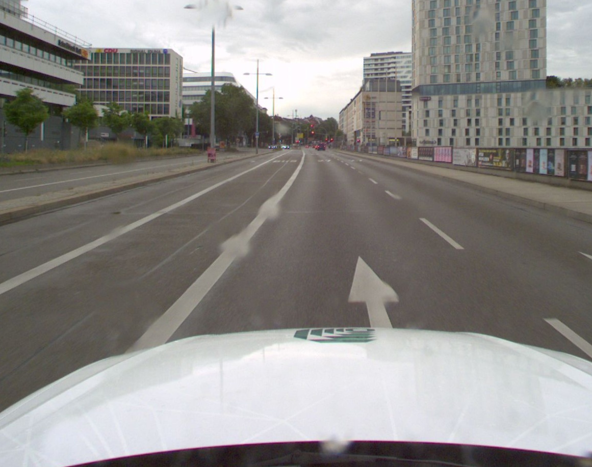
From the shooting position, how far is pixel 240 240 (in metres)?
8.15

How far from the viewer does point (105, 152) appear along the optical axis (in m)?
47.6

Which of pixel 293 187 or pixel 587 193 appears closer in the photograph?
pixel 587 193

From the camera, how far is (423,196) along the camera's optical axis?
13886 mm

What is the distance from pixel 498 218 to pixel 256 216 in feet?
16.2

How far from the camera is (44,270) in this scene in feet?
21.6

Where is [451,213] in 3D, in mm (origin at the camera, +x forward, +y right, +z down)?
(10488, 3339, -440)

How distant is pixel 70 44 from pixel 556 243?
83378 millimetres

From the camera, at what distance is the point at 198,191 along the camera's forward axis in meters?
16.9

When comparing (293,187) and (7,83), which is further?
(7,83)

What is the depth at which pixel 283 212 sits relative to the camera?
11.3m

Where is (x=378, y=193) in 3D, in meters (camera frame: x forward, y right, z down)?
(14.91, 2.54, -1.24)

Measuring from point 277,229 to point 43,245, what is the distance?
12.2 feet

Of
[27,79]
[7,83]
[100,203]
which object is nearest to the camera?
[100,203]

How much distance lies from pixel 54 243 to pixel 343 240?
15.3 feet

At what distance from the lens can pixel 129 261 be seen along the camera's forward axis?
687cm

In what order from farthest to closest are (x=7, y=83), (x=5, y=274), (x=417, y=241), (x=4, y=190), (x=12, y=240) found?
(x=7, y=83) → (x=4, y=190) → (x=12, y=240) → (x=417, y=241) → (x=5, y=274)

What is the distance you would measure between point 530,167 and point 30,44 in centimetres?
7376

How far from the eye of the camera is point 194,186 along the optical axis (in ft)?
61.9

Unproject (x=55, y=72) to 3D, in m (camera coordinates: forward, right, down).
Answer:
(73.10, -35.73, -23.86)

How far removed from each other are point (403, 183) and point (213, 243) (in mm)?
11806

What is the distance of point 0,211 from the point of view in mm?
11128

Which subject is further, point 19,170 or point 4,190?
point 19,170
